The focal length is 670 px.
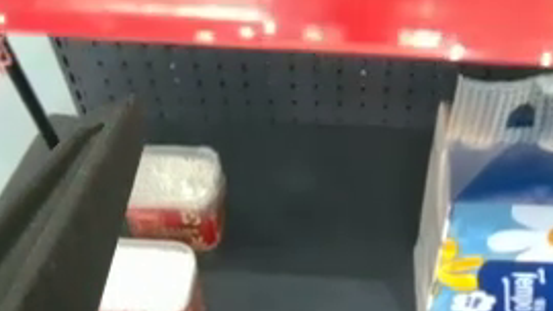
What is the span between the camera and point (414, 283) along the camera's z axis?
2.023 ft

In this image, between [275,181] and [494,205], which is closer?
[494,205]

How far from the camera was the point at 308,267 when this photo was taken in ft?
2.10

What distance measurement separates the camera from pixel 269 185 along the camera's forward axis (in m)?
0.70

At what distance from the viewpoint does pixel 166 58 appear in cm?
71.0

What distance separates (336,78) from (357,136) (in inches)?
2.88

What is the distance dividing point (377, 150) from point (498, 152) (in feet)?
0.91

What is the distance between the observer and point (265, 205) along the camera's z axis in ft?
2.25

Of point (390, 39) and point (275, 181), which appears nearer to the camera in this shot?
point (390, 39)

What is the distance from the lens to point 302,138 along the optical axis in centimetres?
74.0

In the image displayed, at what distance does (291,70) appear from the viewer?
70.1 cm

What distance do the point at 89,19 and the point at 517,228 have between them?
1.036 ft

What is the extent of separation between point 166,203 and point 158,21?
375mm

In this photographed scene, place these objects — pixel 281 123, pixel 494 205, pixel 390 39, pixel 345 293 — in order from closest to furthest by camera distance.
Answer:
pixel 390 39 < pixel 494 205 < pixel 345 293 < pixel 281 123

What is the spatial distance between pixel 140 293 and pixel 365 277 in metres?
0.21

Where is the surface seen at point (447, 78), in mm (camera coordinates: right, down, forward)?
(178, -80, 687)

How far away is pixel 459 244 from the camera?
0.46 metres

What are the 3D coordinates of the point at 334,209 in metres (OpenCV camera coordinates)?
(0.059, 0.054, 0.678)

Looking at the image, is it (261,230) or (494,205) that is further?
(261,230)

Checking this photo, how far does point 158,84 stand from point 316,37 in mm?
519

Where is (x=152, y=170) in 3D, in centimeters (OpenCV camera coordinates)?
(-11.0, 1.3, 62.4)

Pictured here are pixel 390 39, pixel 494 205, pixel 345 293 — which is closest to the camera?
pixel 390 39

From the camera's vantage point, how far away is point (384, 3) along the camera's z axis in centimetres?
23.7
